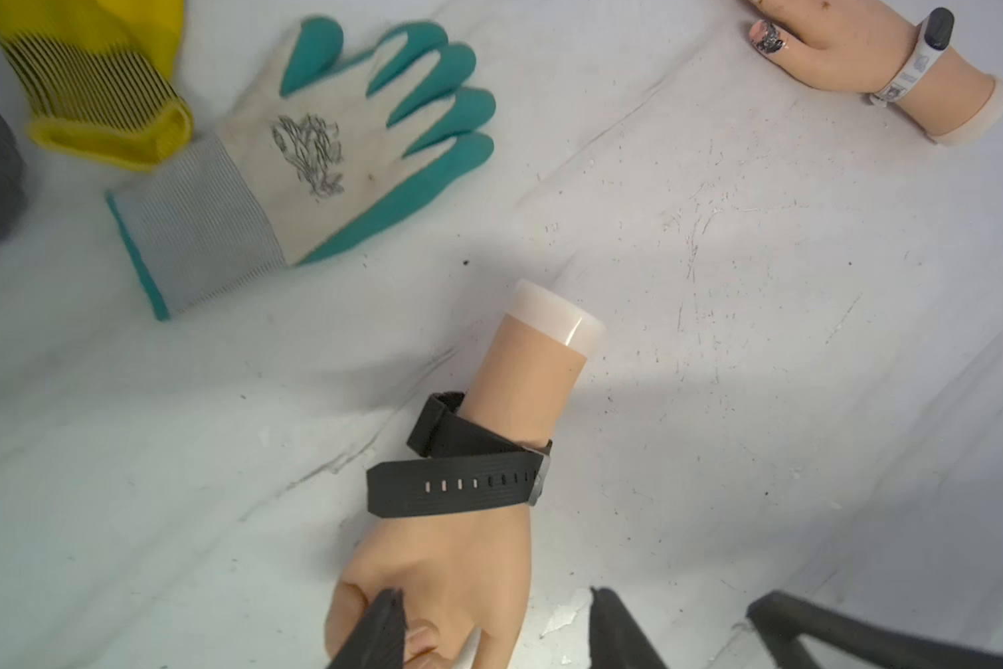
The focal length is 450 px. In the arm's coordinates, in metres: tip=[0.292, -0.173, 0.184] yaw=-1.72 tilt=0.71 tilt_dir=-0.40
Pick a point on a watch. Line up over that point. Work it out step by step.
Watch: at (475, 471)
Going straight down, the gripper lands at: (449, 532)
Gap right in the image ≈ 0.008 m
Gap up in the image ≈ 0.027 m
Image right, in the arm's axes = (cos(yaw), sin(yaw)) = (cos(-1.72), sin(-1.72)) = (-0.149, -0.989)
Image up, in the arm's axes = (-sin(yaw), cos(yaw)) = (0.989, -0.149)
Move = gap right · image right + gap up · image up = 0.008 · (-0.149, -0.989) + 0.027 · (0.989, -0.149) = (0.026, -0.012) m
Target = tip + move = (0.292, -0.173) + (0.026, -0.012) = (0.318, -0.185) m
Distance to move = √(0.026² + (-0.012)²) = 0.029 m
Lined up before moving (within 0.02 m)? 0.029 ≥ 0.02, so no
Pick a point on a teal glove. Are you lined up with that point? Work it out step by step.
Teal glove: at (342, 144)
Going straight down, the gripper lands at: (449, 532)
Gap right in the image ≈ -0.064 m
Gap up in the image ≈ 0.197 m
Image right, in the arm's axes = (cos(yaw), sin(yaw)) = (cos(-1.72), sin(-1.72)) = (-0.149, -0.989)
Image up, in the arm's axes = (-sin(yaw), cos(yaw)) = (0.989, -0.149)
Move = gap right · image right + gap up · image up = -0.064 · (-0.149, -0.989) + 0.197 · (0.989, -0.149) = (0.204, 0.034) m
Target = tip + move = (0.292, -0.173) + (0.204, 0.034) = (0.496, -0.139) m
Distance to move = √(0.204² + 0.034²) = 0.207 m
Lined up (within 0.02 m)? 0.207 ≥ 0.02, so no
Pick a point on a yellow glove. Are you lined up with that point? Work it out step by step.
Yellow glove: at (85, 28)
Going straight down, the gripper lands at: (449, 532)
Gap right in the image ≈ -0.196 m
Gap up in the image ≈ 0.240 m
Image right, in the arm's axes = (cos(yaw), sin(yaw)) = (cos(-1.72), sin(-1.72)) = (-0.149, -0.989)
Image up, in the arm's axes = (-sin(yaw), cos(yaw)) = (0.989, -0.149)
Move = gap right · image right + gap up · image up = -0.196 · (-0.149, -0.989) + 0.240 · (0.989, -0.149) = (0.267, 0.158) m
Target = tip + move = (0.292, -0.173) + (0.267, 0.158) = (0.559, -0.015) m
Distance to move = √(0.267² + 0.158²) = 0.310 m
Lined up (within 0.02 m)? 0.310 ≥ 0.02, so no
